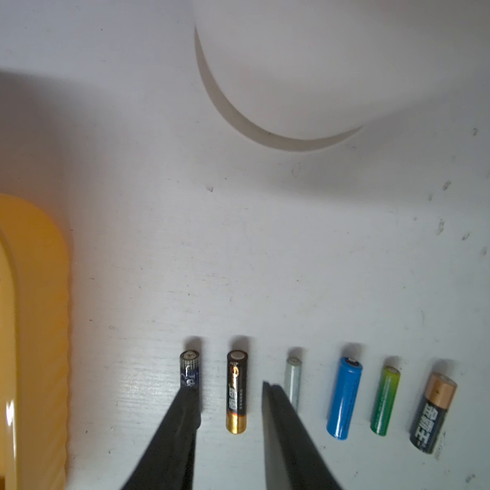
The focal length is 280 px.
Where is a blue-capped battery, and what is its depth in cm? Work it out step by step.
Position in the image: (350, 371)
Endpoints: (336, 438), (352, 358)
Apparent size = sqrt((352 - 336)**2 + (438 - 358)**2) = 82 px
True size ~ 5.2 cm
Depth = focal length * true size / apparent size = 280 * 5.2 / 82 = 17.8 cm
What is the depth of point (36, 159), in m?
0.175
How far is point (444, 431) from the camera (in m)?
0.196
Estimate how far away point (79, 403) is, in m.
0.193
